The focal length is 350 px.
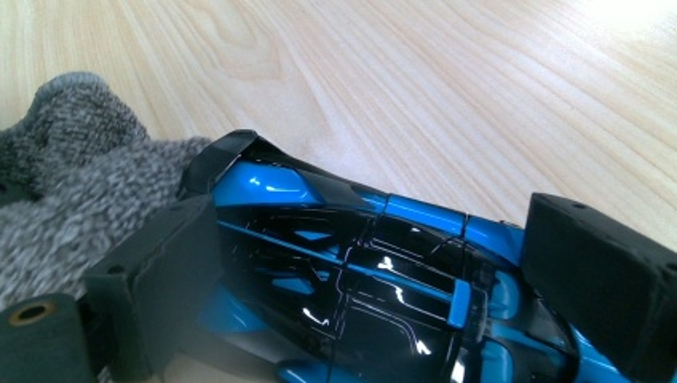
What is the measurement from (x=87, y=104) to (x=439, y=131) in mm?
130

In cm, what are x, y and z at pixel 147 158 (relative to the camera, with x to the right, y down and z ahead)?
(-5.3, -0.9, 9.6)

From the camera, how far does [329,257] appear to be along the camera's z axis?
92mm

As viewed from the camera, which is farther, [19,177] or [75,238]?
[19,177]

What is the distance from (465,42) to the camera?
0.182 meters

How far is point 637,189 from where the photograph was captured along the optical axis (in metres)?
0.133

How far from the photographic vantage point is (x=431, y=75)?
0.171m

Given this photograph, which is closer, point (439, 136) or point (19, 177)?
point (19, 177)

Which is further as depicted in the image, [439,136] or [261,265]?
[439,136]

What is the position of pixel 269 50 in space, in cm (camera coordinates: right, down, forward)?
(-3.7, -7.7, 18.9)

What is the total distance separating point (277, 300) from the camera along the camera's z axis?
0.091 meters

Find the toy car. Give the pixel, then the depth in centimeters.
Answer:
(360, 270), 8.8 centimeters

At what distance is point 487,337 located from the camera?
8.6 centimetres

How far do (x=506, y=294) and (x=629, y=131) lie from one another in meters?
0.110

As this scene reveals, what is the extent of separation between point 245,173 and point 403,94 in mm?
91

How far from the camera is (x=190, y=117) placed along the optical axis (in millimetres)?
166

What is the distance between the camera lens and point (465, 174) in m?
0.141

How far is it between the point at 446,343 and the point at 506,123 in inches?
4.29
